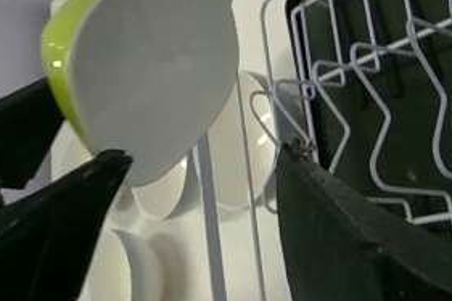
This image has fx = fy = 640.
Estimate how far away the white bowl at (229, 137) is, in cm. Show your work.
True size ~ 11.5 cm
Edges: (242, 73), (242, 208)
Size in the image = 208 - 73 = 135 px
Distance from the camera = focal length * true size / size in the image = 640 * 11.5 / 135 = 54.5 cm
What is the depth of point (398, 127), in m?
0.403
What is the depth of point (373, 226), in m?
0.095
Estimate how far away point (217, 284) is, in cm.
40.4
